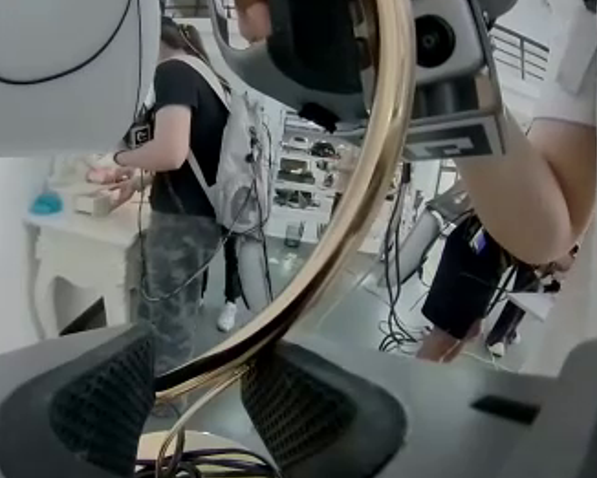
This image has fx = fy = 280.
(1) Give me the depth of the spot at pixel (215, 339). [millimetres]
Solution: around 1666 millimetres
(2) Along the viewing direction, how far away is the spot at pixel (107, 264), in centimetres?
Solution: around 77.7 centimetres
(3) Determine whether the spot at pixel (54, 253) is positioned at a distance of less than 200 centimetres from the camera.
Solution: yes
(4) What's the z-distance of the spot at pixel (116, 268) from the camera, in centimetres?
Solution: around 78.2 centimetres
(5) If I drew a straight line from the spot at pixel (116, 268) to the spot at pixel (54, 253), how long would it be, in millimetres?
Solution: around 280 millimetres
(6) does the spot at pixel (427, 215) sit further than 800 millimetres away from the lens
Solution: yes
